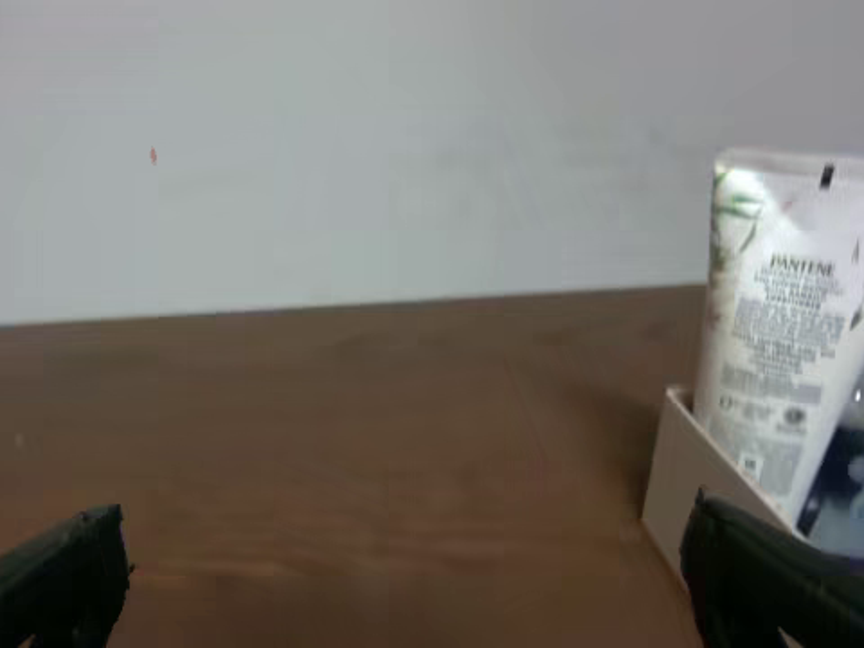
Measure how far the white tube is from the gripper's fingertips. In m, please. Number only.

0.220

